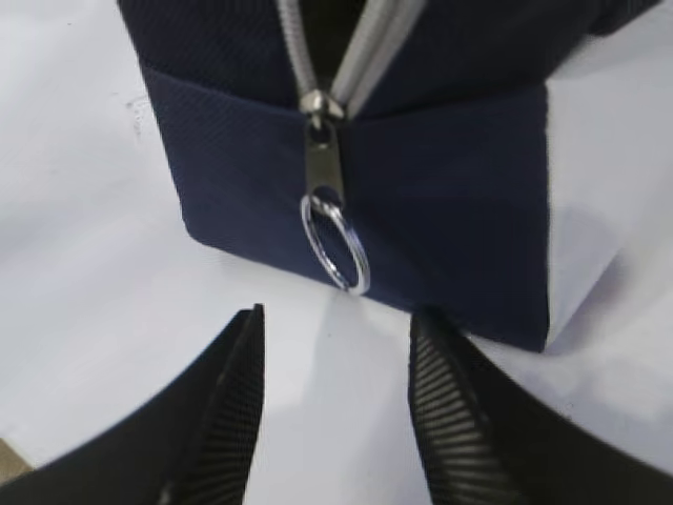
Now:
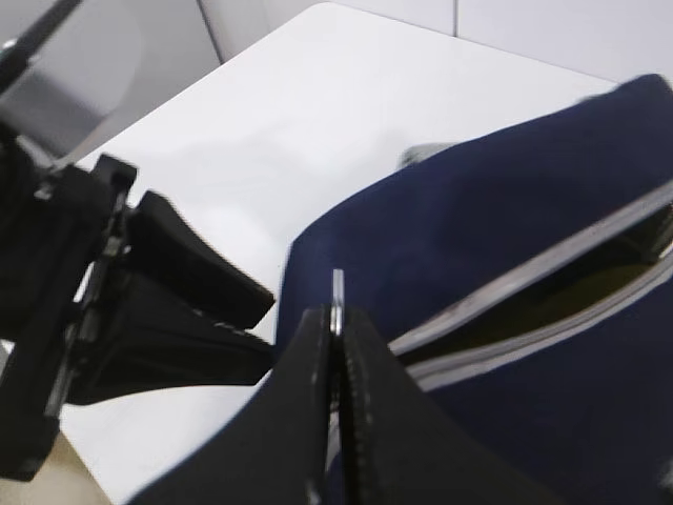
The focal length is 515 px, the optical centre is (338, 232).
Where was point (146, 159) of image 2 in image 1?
out of view
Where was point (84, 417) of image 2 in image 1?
out of view
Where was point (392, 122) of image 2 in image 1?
out of view
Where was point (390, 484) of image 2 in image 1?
on the gripper
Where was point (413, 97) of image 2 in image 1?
out of view
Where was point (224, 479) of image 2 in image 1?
on the gripper
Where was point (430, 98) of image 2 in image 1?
out of view
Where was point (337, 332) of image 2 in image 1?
on the gripper
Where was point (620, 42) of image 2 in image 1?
out of view
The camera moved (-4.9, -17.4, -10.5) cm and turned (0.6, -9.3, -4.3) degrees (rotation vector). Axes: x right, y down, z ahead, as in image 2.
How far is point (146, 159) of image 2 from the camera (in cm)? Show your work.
In image 1: out of view, so can't triangulate
Depth by eye ≈ 64.9 cm
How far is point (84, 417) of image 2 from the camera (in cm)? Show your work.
In image 1: out of view, so can't triangulate
Depth by eye ≈ 41.5 cm
